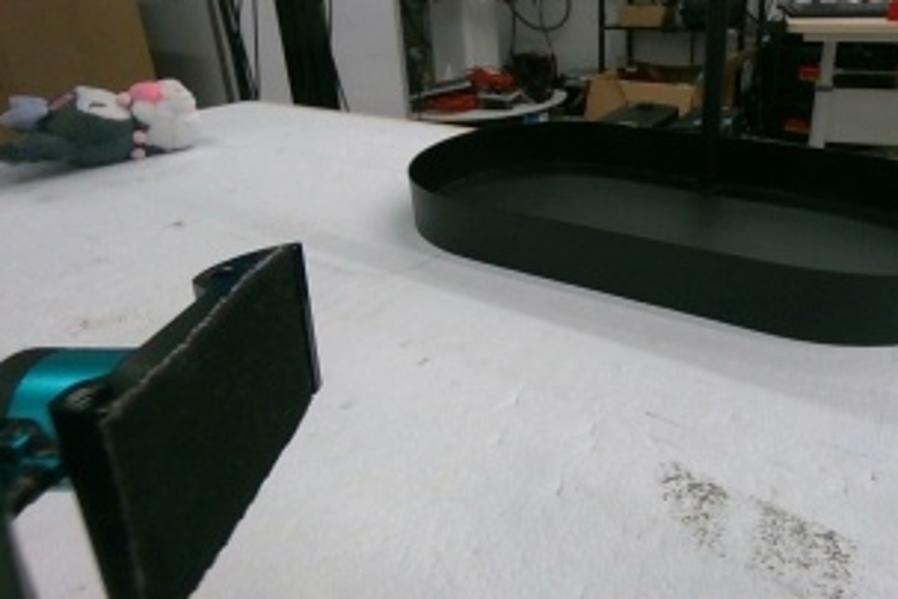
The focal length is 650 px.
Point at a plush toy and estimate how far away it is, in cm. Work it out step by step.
Position in the image: (96, 128)
Edge pixels: (92, 89), (98, 163)
Size in pixels = sqrt((98 - 92)^2 + (163 - 89)^2) = 74 px
Actual size: about 5.5 cm
Depth = focal length * actual size / size in pixels = 650 * 5.5 / 74 = 48.3 cm
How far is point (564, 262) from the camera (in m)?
0.284
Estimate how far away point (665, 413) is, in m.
0.204
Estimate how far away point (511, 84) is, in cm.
310.6
